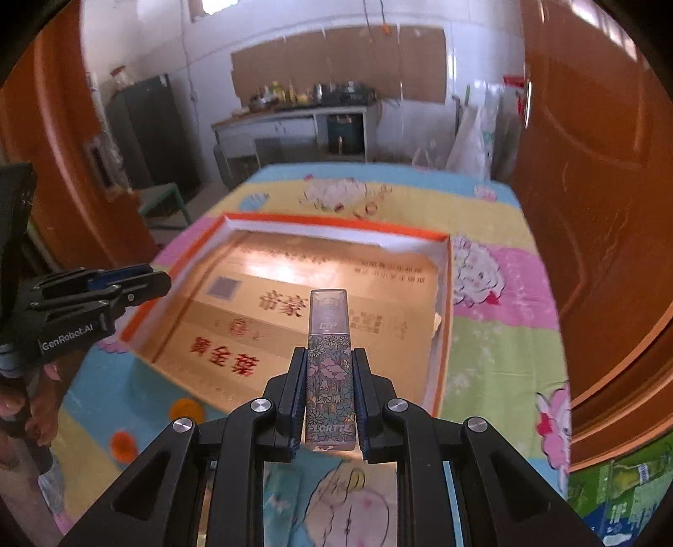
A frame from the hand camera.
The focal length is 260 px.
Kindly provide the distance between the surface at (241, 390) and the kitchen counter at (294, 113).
About 1.70 metres, straight-line.

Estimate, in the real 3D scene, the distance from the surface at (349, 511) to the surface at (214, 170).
Around 3.04 metres, point to point.

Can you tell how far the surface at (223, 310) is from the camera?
0.25 metres from the camera.

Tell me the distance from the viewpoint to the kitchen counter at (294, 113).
Roughly 1.38 metres from the viewpoint.

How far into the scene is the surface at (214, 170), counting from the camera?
Looks like 2.45 metres.

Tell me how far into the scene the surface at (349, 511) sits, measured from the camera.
About 0.12 metres.

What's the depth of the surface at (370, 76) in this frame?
The depth is 1.46 metres.

